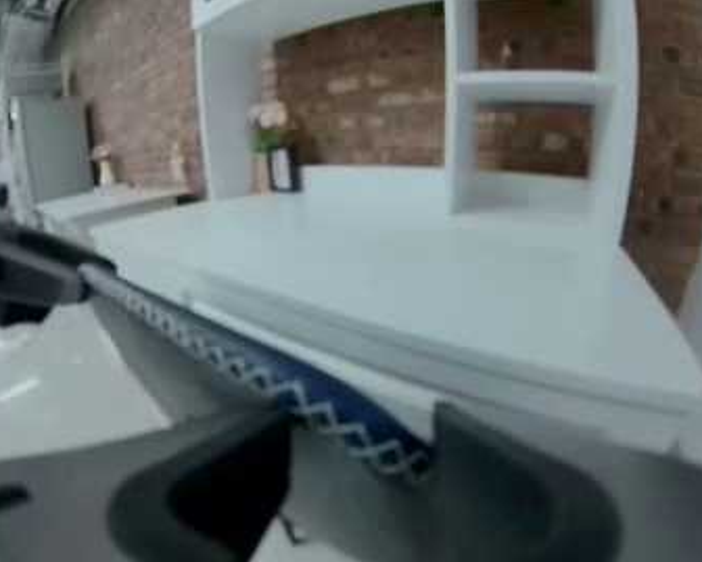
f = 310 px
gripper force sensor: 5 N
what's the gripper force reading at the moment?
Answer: 5 N
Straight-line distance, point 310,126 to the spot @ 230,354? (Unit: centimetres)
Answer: 100.8 cm.
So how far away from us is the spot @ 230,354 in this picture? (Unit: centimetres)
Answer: 10.6 cm.
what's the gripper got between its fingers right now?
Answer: it's got hold of something thin and blue with a pale zigzag pattern along it.
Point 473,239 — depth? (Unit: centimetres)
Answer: 43.4 cm.
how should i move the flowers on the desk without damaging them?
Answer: hold them low down by their base and keep them upright, so the petals don't get crushed.
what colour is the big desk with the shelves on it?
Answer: white
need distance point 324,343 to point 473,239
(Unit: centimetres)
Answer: 27.6 cm.
